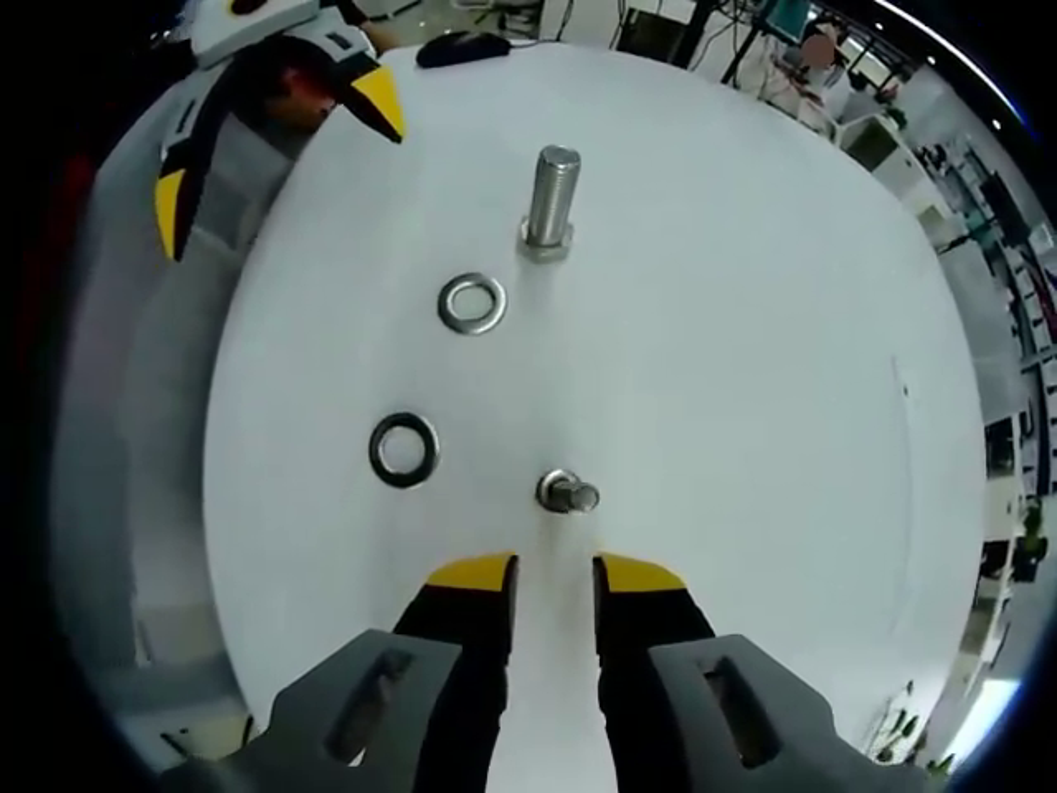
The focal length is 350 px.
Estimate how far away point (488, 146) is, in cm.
20.4
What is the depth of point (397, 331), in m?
0.167
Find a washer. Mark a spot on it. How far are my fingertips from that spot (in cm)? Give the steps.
Where the fingertips would meet: pixel (550, 563), depth ≈ 12.5 cm
Washer: pixel (464, 326), depth ≈ 16.9 cm
Forward = object depth - fingertip depth = 16.9 - 12.5 = 4.4 cm
Right of the fingertips ≈ -4.2 cm
Down from the fingertips ≈ -10.0 cm
Distance = √(forward² + right² + down²) = √(4.4² + (-4.2)² + (-10.0)²) = 11.7 cm
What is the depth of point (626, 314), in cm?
18.1
